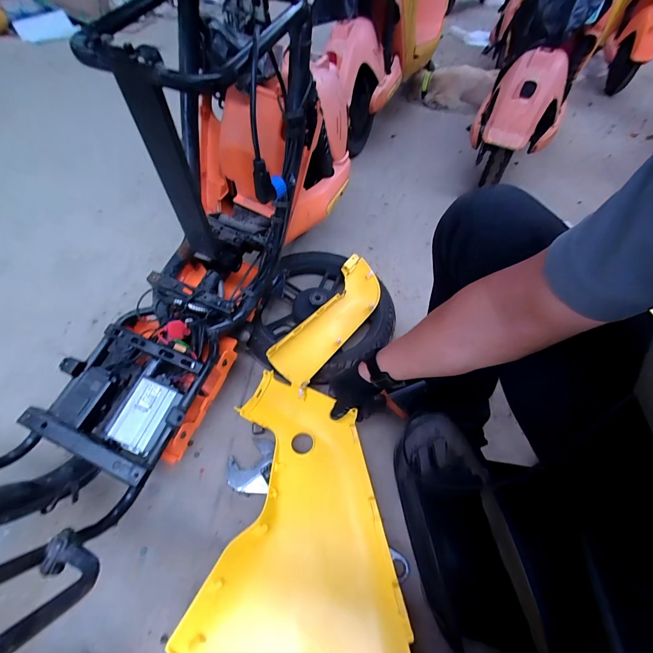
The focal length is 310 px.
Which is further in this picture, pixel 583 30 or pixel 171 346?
pixel 583 30

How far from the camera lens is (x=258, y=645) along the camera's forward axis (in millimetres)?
415

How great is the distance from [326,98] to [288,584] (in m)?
0.900

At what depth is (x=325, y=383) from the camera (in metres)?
0.679

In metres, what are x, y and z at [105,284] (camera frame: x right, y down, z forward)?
(-0.592, -0.112, 0.829)

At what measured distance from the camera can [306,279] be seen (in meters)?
0.897

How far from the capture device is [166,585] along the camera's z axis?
0.489 metres

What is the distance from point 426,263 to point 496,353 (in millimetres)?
676

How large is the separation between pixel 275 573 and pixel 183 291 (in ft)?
1.613

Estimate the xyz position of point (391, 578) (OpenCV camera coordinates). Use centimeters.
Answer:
(9.4, 36.3, 44.6)

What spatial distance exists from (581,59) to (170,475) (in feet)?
5.310

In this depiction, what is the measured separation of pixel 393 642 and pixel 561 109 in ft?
4.844

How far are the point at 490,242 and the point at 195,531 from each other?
648mm

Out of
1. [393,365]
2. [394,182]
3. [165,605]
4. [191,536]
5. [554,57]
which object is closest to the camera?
[393,365]

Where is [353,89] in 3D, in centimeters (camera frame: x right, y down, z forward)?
(9.2, -82.1, 107.3)

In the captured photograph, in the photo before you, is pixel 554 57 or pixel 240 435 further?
pixel 554 57

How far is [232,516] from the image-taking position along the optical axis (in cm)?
55.1

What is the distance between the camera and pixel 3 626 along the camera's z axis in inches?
16.16

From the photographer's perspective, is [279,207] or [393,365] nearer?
[393,365]

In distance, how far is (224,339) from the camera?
64.5 centimetres

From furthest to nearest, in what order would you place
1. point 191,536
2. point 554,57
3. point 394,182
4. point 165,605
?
1. point 394,182
2. point 554,57
3. point 191,536
4. point 165,605

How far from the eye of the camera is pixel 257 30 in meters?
0.363

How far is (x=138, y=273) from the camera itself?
0.813m
